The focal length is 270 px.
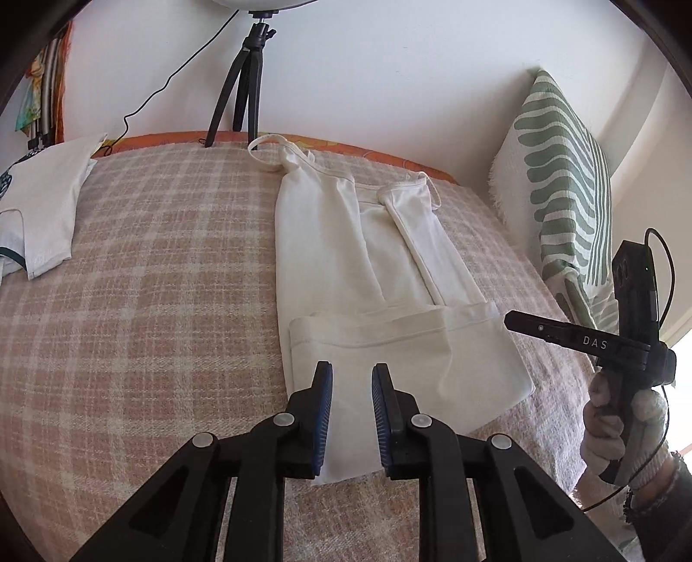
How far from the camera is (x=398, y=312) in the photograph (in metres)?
0.203

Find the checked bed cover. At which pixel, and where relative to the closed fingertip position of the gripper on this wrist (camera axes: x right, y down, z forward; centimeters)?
[173,281], offset (-12.7, -4.7, 3.3)

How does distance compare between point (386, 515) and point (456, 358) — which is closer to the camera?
point (386, 515)

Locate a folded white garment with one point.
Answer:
(39,208)

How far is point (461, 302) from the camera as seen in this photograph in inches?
9.72

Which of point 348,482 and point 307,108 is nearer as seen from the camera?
point 348,482

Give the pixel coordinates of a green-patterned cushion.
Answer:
(567, 186)

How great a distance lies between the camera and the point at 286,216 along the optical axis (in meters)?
0.230

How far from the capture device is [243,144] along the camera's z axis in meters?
0.322

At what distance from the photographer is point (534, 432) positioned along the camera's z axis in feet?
0.603

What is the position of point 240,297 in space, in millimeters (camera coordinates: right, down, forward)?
(-76, -1, 177)

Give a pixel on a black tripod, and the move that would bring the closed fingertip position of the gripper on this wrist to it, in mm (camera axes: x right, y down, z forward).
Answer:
(242, 87), offset (-161, -356, 154)

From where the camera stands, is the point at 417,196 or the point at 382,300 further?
the point at 417,196

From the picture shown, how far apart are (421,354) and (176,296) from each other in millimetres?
180

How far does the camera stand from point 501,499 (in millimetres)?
44

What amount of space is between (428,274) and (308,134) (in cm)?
36.3

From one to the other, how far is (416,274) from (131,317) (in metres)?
0.243

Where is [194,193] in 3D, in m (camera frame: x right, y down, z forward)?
(-0.160, -0.108, 0.226)

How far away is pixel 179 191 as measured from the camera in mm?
221

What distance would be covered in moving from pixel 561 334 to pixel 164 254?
32.5cm

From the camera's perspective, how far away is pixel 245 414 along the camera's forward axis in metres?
0.132
